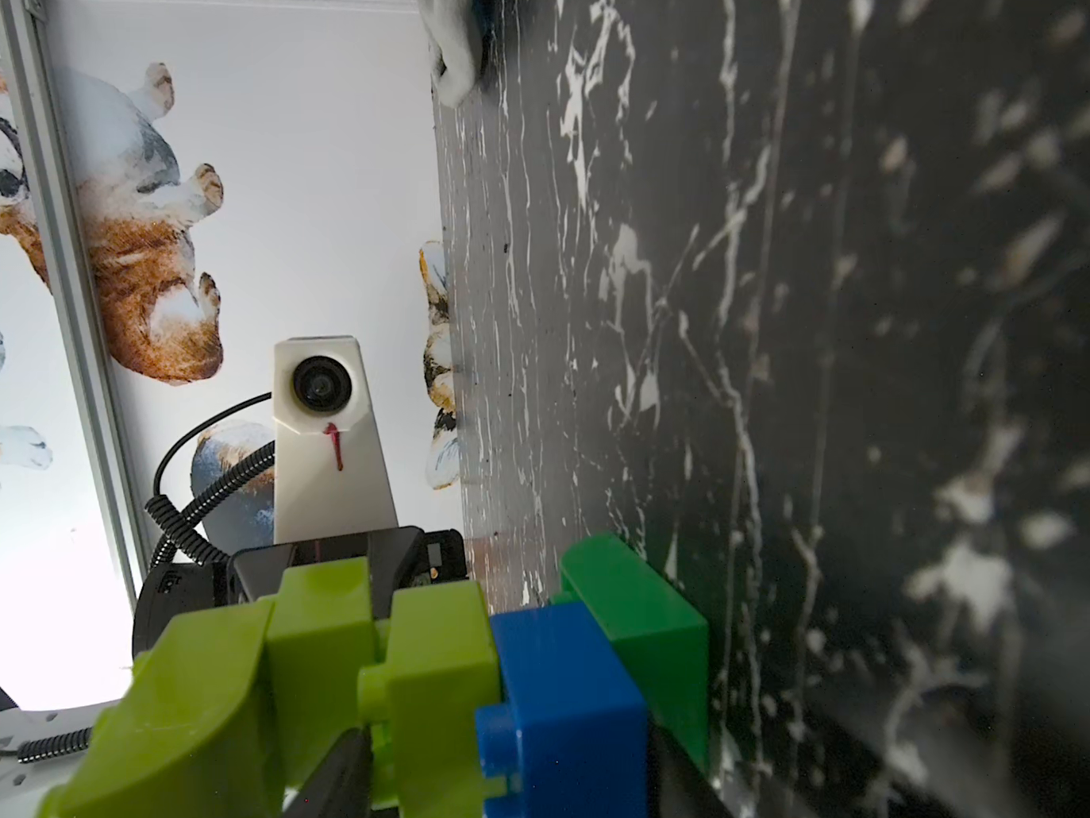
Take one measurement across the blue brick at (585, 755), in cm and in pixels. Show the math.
Real size ~ 2.4 cm
Endpoints: (481, 764), (645, 750)
Size in pixels = sqrt((645 - 481)**2 + (764 - 750)**2) = 165 px
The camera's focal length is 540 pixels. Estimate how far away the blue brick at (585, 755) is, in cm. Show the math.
Depth = focal length * real size / size in pixels = 540 * 2.4 / 165 = 7.9 cm
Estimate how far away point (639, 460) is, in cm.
11.9
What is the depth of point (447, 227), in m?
0.549
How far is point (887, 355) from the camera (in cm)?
5.5
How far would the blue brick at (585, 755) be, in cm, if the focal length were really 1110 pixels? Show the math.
Depth = focal length * real size / size in pixels = 1110 * 2.4 / 165 = 16.1 cm
